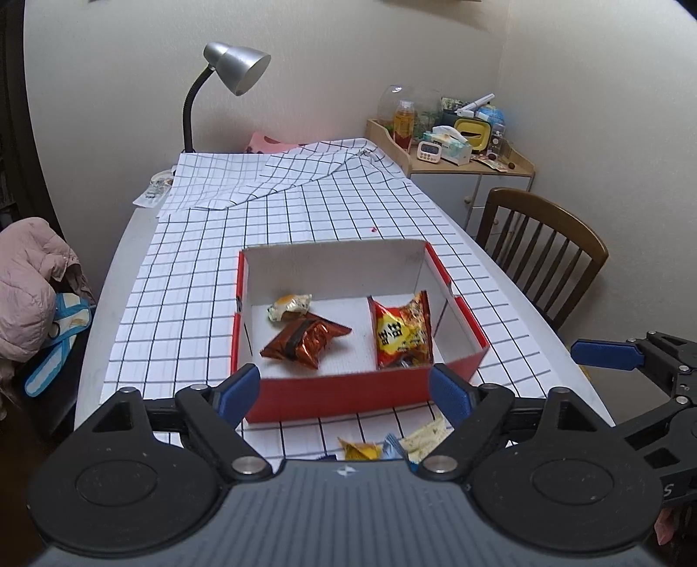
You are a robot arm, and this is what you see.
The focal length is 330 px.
[request] Is it the brown foil packet @ 307,340 or the wooden chair @ 540,257 that's farther from the camera?
[reply] the wooden chair
[request] Estimate the distance from the camera to the red box @ 344,394. Write numbers in words.
[reply] thirty-three centimetres
[request] What's the distance to the small pale wrapped sweet @ 289,305 from the camera position? Write numbers in words.
[reply] forty-six centimetres
[request] Does the cluttered side cabinet @ 444,193 or the red-and-yellow packet @ 403,333 sit farther from the camera?
[reply] the cluttered side cabinet
[request] Give the depth of the grey desk lamp @ 235,74 relative to the camera. Write numbers in words.
[reply] sixty-four centimetres
[request] The spot at 444,356 and the spot at 540,289: which is further from the camera?
[reply] the spot at 540,289
